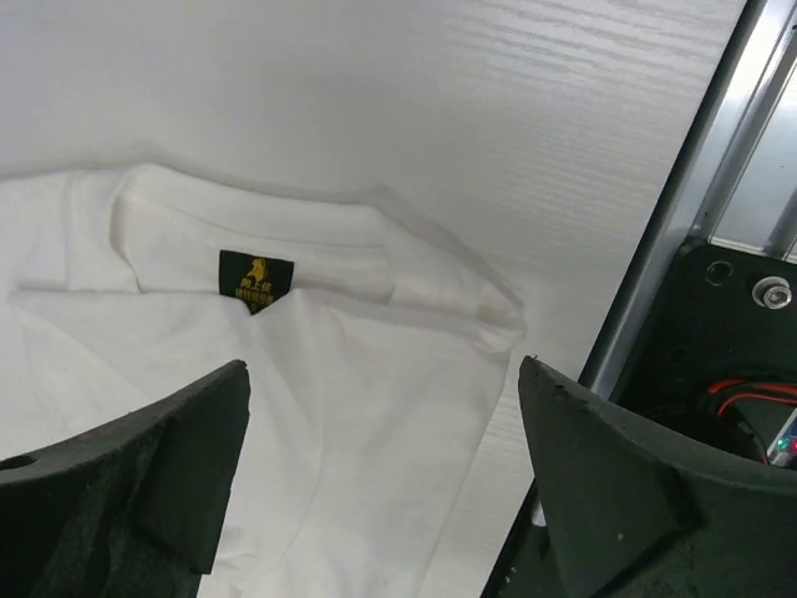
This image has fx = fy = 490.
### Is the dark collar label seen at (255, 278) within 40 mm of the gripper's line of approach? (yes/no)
No

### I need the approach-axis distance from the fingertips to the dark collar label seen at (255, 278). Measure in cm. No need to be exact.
9 cm

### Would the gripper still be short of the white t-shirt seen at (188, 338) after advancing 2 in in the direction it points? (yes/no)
Yes

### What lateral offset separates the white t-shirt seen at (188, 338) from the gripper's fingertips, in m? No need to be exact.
Left 0.11 m

